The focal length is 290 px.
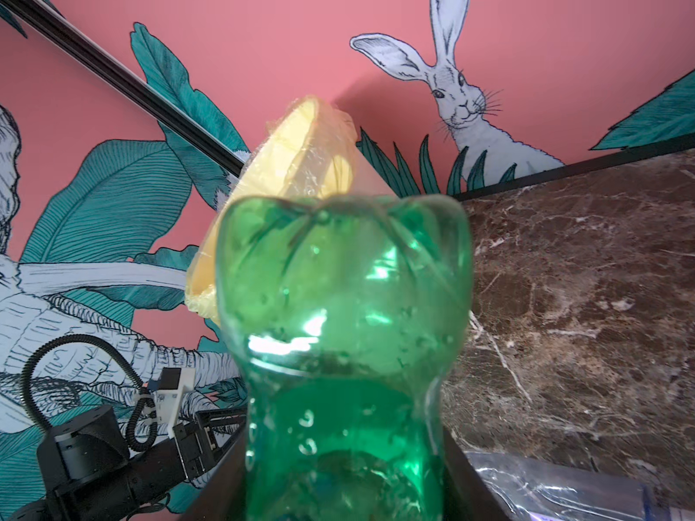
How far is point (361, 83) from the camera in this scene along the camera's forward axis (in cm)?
45.1

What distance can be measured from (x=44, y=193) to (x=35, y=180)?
0.081 ft

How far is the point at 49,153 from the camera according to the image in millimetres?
548

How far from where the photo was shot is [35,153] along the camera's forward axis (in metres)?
0.536

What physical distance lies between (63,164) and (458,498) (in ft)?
2.596

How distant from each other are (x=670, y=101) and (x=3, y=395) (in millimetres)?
1035

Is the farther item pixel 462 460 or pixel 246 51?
pixel 246 51

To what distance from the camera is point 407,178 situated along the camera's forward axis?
23.08 inches

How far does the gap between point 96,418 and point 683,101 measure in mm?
740

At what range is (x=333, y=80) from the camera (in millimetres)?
465

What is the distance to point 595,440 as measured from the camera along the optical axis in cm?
26.0

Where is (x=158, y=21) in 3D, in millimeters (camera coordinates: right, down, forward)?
(-316, -374, 495)

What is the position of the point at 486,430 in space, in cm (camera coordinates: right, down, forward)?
(15.5, 17.8, 32.4)

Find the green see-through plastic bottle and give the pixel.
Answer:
(343, 316)

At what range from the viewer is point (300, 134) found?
41.7 cm

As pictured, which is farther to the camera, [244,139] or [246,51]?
[244,139]

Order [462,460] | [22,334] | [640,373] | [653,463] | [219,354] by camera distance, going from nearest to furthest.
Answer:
[462,460]
[653,463]
[640,373]
[22,334]
[219,354]

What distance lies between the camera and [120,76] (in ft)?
2.011
